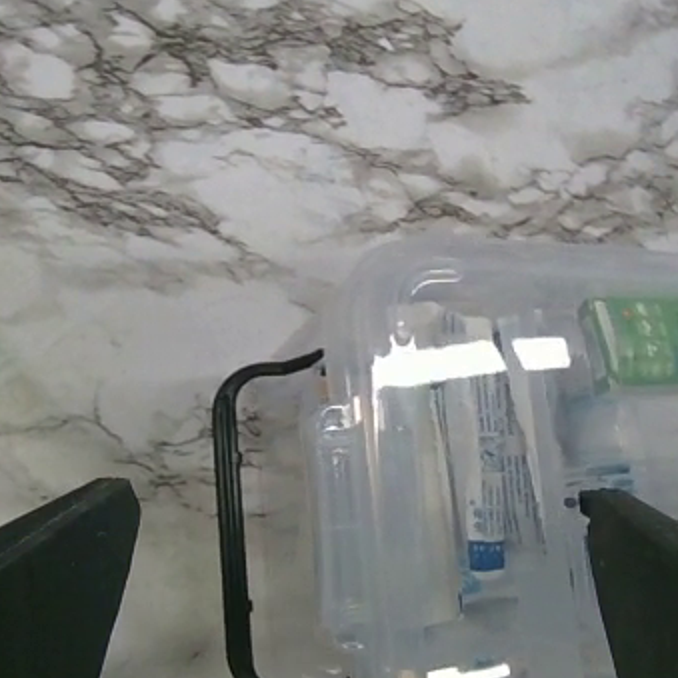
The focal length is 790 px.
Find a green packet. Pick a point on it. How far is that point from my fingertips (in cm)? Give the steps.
Where the fingertips would meet: at (353, 508), depth ≈ 14.9 cm
Green packet: at (659, 341), depth ≈ 28.6 cm
Ahead = object depth − fingertip depth = 28.6 − 14.9 = 13.7 cm
Right of the fingertips ≈ 10.6 cm
Down from the fingertips ≈ -4.4 cm
Total distance = √(ahead² + right² + down²) = √(13.7² + 10.6² + (-4.4)²) = 17.9 cm
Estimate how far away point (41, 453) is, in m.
0.301
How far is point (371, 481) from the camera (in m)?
0.224
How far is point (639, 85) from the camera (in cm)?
49.0
